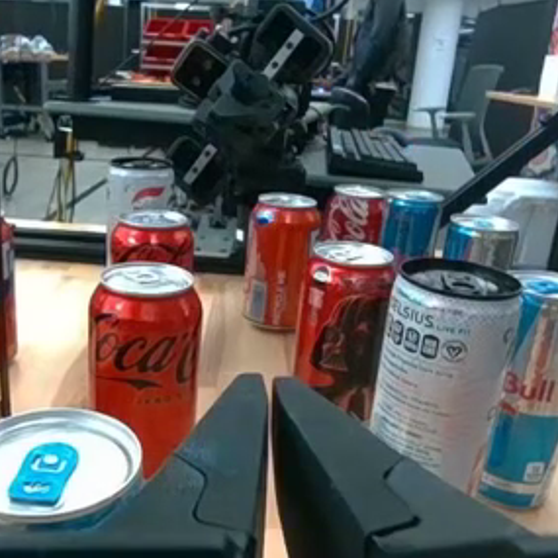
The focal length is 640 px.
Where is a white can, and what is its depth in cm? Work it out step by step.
Position in the image: (451, 324)
Opposite edges: (380, 355), (500, 385)
Size in the image = √((500 − 380)² + (385 − 355)²) = 124 px
True size ≈ 5.3 cm
Depth = focal length × true size ÷ size in the image = 640 × 5.3 ÷ 124 = 27.4 cm
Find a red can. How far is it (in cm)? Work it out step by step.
Position in the image: (147, 304)
Opposite edges: (91, 370), (196, 370)
Size in the image = 196 − 91 = 105 px
True size ≈ 6.0 cm
Depth = focal length × true size ÷ size in the image = 640 × 6.0 ÷ 105 = 36.6 cm
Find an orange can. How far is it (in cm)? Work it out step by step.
Position in the image: (280, 218)
Opposite edges: (264, 325), (290, 194)
Size in the image = √((290 − 264)² + (325 − 194)²) = 134 px
True size ≈ 12.5 cm
Depth = focal length × true size ÷ size in the image = 640 × 12.5 ÷ 134 = 59.7 cm
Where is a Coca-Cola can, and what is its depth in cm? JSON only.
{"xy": [351, 265], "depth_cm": 41.2}
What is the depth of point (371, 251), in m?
0.438
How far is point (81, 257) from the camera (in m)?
0.780
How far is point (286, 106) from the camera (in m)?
0.612
